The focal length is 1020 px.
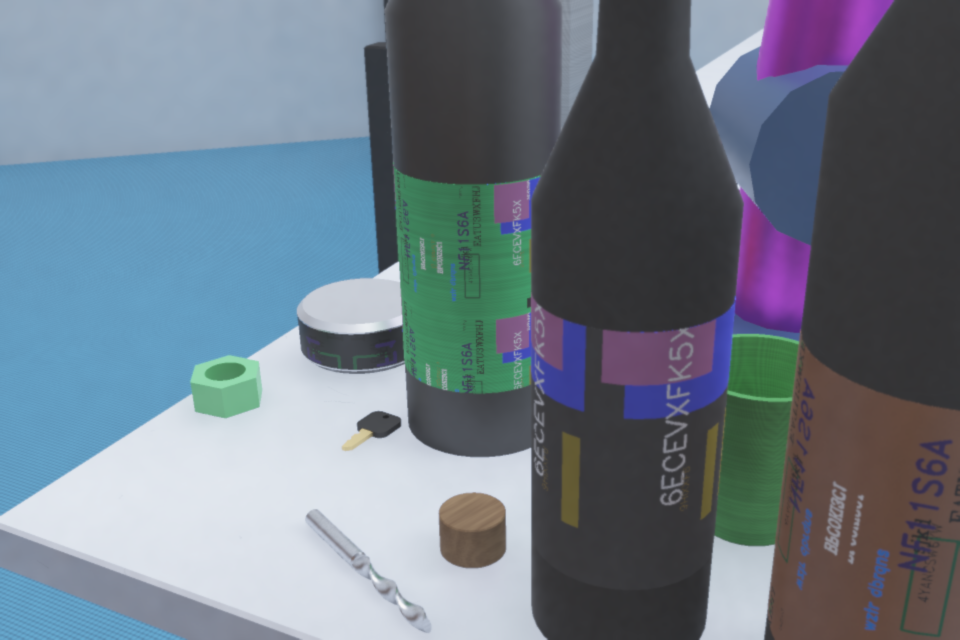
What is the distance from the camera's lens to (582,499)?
0.385 metres

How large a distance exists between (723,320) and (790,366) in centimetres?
14.8

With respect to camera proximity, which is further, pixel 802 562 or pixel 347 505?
pixel 347 505

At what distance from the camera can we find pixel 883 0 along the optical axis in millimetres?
537

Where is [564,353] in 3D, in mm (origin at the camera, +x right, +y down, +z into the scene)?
(30, 12, 366)

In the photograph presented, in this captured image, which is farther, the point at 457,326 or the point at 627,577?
the point at 457,326

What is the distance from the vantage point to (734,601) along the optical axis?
17.64 inches

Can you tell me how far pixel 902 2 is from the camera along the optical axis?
28.2 cm

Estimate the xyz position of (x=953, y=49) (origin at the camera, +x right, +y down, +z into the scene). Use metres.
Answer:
(0.122, -0.070, 0.264)

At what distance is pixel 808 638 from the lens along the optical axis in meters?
0.347

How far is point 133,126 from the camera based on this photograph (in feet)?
12.407

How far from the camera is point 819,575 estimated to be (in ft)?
1.100

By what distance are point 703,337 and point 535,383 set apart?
0.068 meters

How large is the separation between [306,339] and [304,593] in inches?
9.06

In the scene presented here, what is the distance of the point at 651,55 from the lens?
334 mm

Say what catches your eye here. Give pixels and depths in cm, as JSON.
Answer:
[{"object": "nut", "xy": [226, 386], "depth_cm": 59.9}, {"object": "can", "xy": [353, 326], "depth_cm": 64.0}]

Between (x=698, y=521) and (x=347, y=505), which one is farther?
(x=347, y=505)

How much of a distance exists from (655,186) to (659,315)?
44mm
